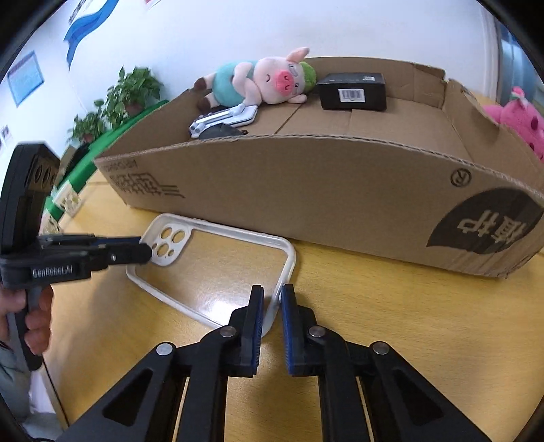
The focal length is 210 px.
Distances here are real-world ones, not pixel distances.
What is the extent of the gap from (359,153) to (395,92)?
34.6 cm

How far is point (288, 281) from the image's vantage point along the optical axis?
130 millimetres

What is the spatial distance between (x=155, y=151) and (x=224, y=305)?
0.110 m

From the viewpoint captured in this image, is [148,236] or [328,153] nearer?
[328,153]

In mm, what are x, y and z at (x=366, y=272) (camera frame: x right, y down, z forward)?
(60, 24, 123)

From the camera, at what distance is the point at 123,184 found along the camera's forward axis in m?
0.178

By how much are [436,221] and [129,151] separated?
32.8cm

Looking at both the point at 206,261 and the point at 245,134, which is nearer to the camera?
the point at 206,261

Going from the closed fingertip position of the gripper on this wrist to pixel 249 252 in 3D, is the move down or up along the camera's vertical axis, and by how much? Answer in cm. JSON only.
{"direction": "up", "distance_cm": 2.4}

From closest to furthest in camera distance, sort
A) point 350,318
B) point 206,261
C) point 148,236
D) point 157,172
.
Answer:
point 350,318 → point 157,172 → point 206,261 → point 148,236

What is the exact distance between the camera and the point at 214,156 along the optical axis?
0.323 feet

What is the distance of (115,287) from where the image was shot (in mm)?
164

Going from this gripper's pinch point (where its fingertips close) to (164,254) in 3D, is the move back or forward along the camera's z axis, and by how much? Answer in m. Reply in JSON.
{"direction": "forward", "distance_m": 0.041}

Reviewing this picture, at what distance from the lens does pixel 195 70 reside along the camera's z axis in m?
0.769

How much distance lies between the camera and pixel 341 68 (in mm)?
266

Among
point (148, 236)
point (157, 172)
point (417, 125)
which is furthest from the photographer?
point (417, 125)

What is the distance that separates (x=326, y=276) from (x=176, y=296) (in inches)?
4.37

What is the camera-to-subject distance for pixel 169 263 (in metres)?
0.163

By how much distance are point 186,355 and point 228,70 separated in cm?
37.9

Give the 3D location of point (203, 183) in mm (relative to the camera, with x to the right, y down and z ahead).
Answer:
(-43, -33, 123)

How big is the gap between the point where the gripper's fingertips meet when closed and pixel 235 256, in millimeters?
42

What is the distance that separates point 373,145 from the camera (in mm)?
62

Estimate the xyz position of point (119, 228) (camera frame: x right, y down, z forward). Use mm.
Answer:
(-202, -9, 221)

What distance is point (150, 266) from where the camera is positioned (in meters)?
0.166

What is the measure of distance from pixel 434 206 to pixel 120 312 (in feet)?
0.782

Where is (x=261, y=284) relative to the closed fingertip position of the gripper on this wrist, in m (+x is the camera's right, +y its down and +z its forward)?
(-0.008, -0.005, 0.004)

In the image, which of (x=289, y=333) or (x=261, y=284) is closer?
(x=289, y=333)
